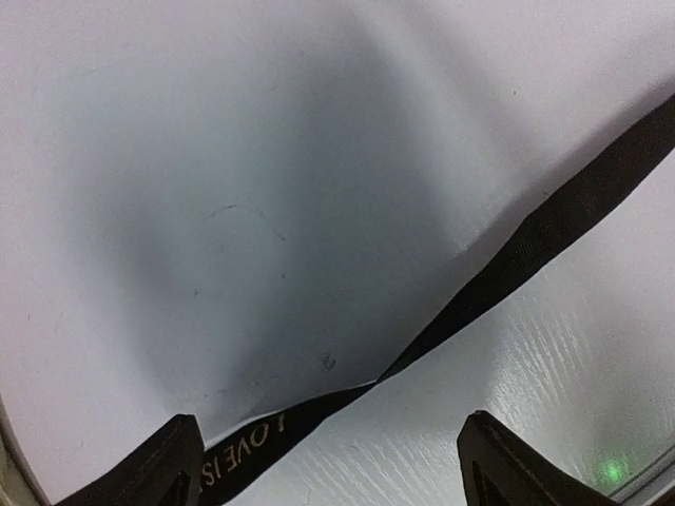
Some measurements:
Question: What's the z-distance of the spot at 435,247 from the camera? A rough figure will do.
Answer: About 110 millimeters.

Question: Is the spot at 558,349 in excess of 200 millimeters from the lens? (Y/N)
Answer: N.

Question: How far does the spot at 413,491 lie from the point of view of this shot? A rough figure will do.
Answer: About 118 millimeters.

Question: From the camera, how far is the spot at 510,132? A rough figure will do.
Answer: About 103 millimeters.

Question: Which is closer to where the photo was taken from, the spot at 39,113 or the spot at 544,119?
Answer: The spot at 544,119.

